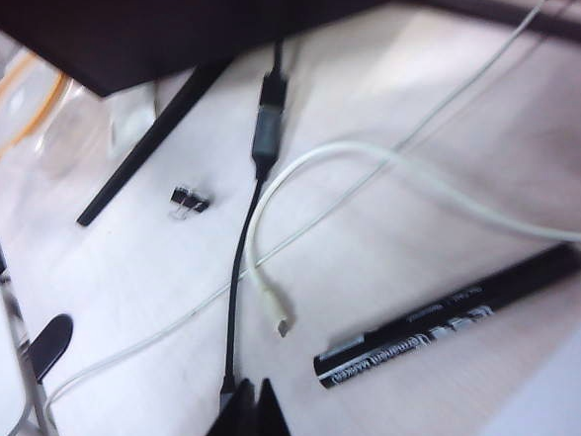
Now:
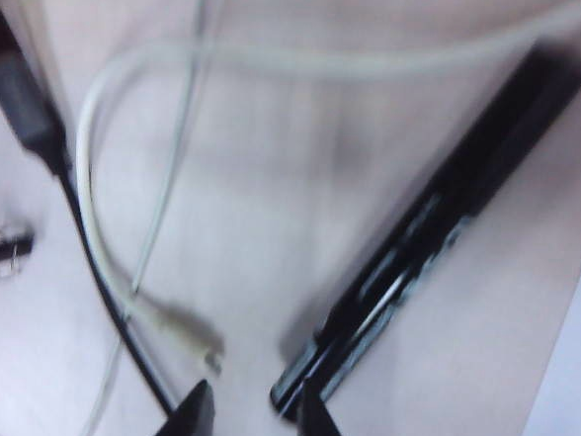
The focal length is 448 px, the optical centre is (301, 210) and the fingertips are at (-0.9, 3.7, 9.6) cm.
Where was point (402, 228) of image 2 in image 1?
[449, 296]
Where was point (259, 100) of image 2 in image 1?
[403, 201]
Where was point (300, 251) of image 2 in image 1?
[377, 290]
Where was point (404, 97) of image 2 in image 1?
[486, 236]
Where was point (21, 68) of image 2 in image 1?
[278, 117]
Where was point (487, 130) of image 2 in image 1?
[521, 268]
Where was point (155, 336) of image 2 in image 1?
[253, 297]
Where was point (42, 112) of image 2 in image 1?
[274, 144]
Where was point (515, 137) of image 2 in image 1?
[532, 277]
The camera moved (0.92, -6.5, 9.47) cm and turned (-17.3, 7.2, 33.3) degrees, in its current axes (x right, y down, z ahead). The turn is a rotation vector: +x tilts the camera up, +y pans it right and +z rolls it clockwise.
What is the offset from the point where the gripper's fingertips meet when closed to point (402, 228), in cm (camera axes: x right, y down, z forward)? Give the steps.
Match in image 1: (449, 296)
Lens distortion: small
Corrected for the turn = (449, 296) rotated by (17.3, -7.2, -33.3) degrees = (377, 88)
Shift in y = 88 - 228 = -140 px
Pixels from centre = 88 - 210 = -122 px
Depth = (focal length · move down - pixels from centre · move ahead) / shift = (448 · (-6.5) - (-122) · 9.47) / (-140) = (-2912 - (-1155.34)) / (-140) = -1756.66 / (-140) = 12.5 cm
Right of the camera = (x - centre x) · depth / focal length = (402 - 301) · 12.5 / 448 = 2.8 cm
Down from the camera = (y - centre y) · depth / focal length = (228 - 210) · 12.5 / 448 = 0.5 cm
Offset = (right, down, depth) - fingertips = (2.8, 0.5, 12.5) - (-0.9, 3.7, 9.6) = (3.7, -3.2, 2.9) cm
Is that point where the fingertips would close? no
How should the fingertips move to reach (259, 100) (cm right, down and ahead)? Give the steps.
Match in image 1: (403, 201)
Lens distortion: small
Corrected for the turn = (403, 201) rotated by (17.3, -7.2, -33.3) degrees = (290, 27)
Shift in y = 27 - 100 = -73 px
Pixels from centre = 27 - 210 = -183 px
Depth = (focal length · move down - pixels from centre · move ahead) / shift = (448 · (-6.5) - (-183) · 9.47) / (-73) = (-2912 - (-1733.01)) / (-73) = -1178.99 / (-73) = 16.2 cm
Right of the camera = (x - centre x) · depth / focal length = (259 - 301) · 16.2 / 448 = -1.5 cm
Down from the camera = (y - centre y) · depth / focal length = (100 - 210) · 16.2 / 448 = -4.0 cm
Offset = (right, down, depth) - fingertips = (-1.5, -4.0, 16.2) - (-0.9, 3.7, 9.6) = (-0.6, -7.7, 6.6) cm
Is that point where the fingertips would close? no
